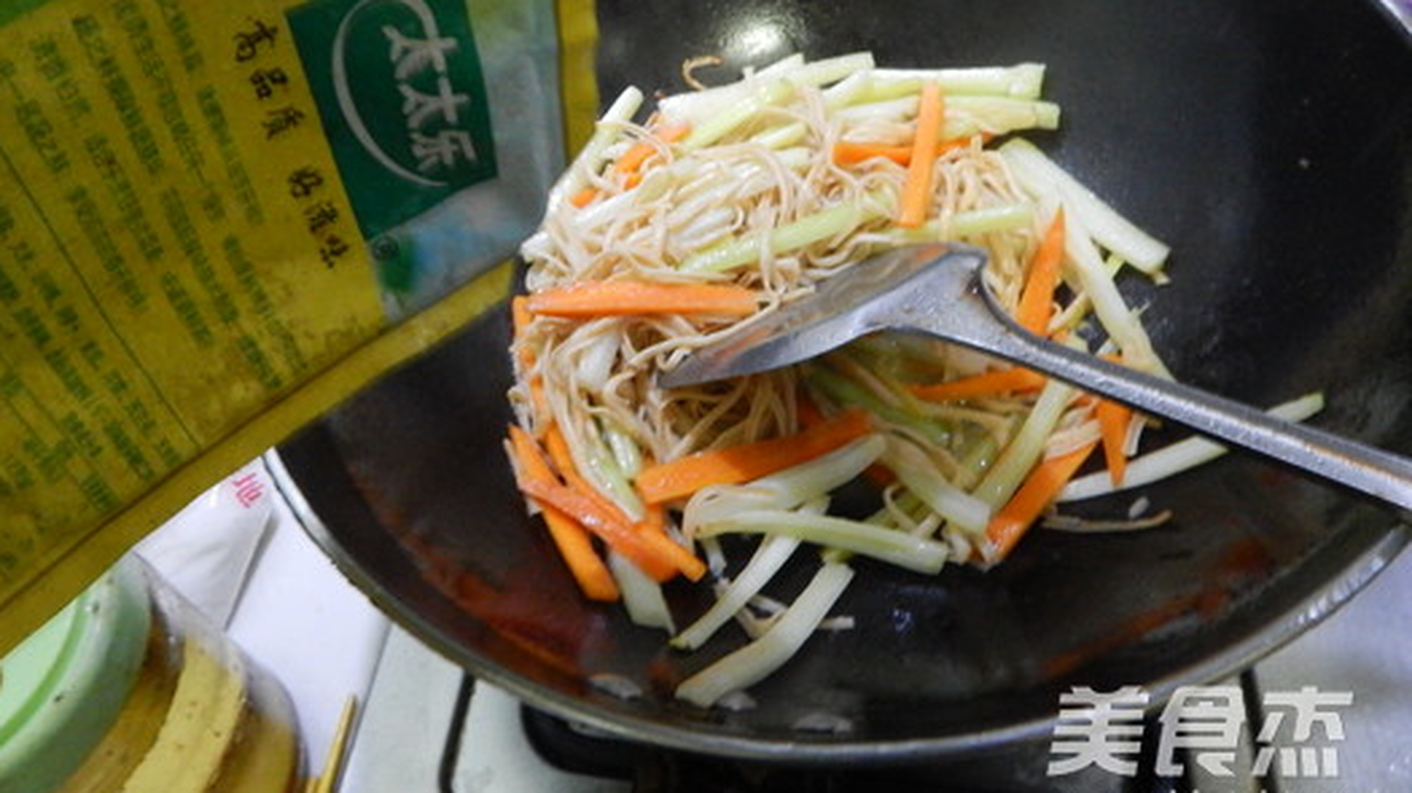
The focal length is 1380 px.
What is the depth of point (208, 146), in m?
0.237
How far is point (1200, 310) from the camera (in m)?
0.420
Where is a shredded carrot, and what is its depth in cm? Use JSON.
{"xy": [749, 458], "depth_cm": 40.9}
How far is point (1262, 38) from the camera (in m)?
0.407
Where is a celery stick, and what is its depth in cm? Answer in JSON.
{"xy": [1179, 455], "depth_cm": 38.5}
